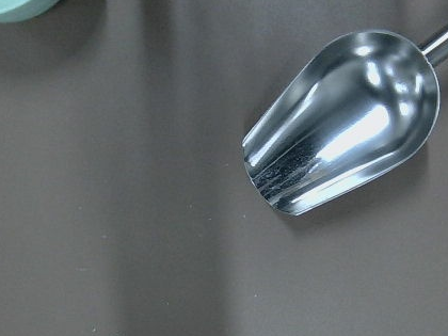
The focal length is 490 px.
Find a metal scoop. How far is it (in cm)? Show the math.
Position in the image: (358, 109)
Endpoints: (349, 34), (434, 119)
Span in the image = √((434 − 349)² + (119 − 34)²) = 120 px
True span ≈ 8.3 cm
Depth = focal length × true span / span in the image = 490 × 8.3 / 120 = 33.9 cm
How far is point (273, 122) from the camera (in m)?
0.360
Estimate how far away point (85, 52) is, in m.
0.397
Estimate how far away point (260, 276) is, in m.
0.387
